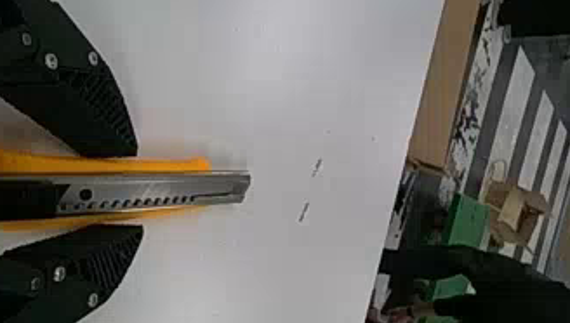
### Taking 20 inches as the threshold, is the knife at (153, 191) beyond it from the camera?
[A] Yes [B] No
[B] No

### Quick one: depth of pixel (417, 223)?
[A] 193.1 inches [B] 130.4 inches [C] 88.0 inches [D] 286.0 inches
[C] 88.0 inches

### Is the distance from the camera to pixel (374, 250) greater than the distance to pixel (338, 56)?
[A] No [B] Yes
[B] Yes

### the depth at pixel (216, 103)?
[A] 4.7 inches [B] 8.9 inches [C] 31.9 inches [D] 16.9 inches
[B] 8.9 inches

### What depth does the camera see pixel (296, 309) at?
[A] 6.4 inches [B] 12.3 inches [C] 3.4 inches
[B] 12.3 inches

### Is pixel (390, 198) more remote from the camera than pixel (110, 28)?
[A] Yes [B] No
[A] Yes

